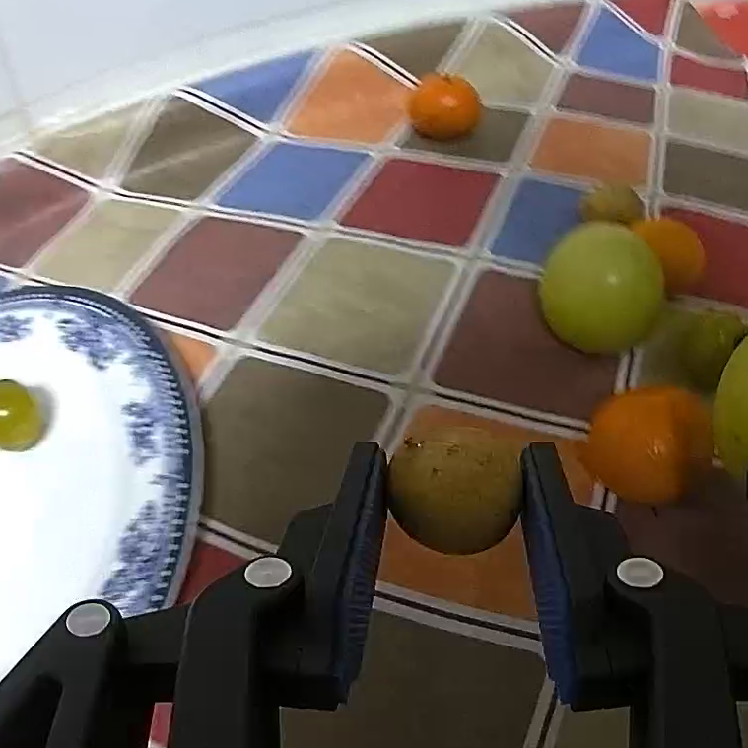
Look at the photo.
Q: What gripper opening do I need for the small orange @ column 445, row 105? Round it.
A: About 4cm.
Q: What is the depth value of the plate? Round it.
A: About 17cm.
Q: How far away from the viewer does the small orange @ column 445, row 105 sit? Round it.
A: About 33cm.
